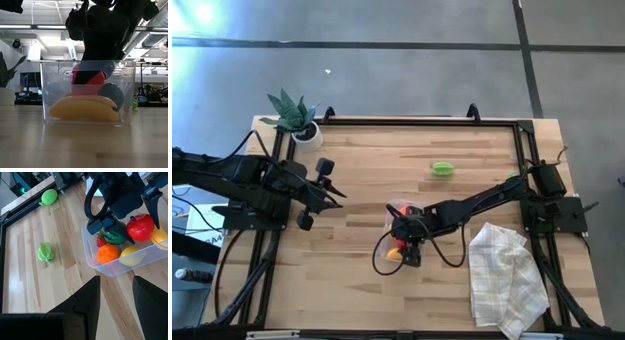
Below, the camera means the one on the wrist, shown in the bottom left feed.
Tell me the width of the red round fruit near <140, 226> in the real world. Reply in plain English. Just about 56 mm.
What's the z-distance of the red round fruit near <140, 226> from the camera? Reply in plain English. Approximately 308 mm.
